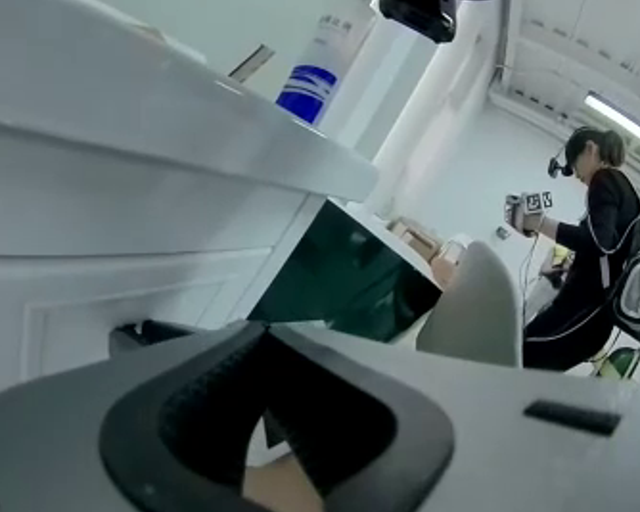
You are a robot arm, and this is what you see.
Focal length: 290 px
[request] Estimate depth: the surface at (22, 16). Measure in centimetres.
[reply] Depth: 3.6 cm.
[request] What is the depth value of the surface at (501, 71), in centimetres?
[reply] That's 266.3 cm.
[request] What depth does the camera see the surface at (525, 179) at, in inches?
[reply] About 121.6 in from the camera.
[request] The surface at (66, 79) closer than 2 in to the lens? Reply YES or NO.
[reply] NO.
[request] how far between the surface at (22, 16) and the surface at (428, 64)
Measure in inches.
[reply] Around 89.5 in, point to point.
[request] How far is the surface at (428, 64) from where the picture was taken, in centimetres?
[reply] Maybe 171.7 cm.
